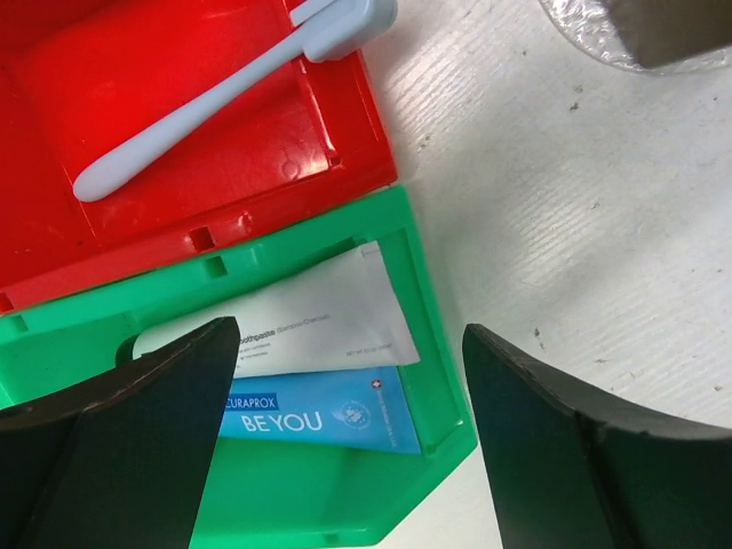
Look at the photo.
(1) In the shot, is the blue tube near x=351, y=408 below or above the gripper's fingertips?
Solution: Below
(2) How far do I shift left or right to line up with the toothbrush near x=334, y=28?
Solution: Left 0.2 inches
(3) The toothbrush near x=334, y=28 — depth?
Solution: Approx. 5.2 inches
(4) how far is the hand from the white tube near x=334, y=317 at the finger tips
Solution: Approx. 1.0 inches
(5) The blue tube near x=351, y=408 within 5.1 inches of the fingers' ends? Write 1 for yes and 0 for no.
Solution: 1
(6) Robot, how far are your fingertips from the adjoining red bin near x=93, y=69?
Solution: Approx. 6.9 inches
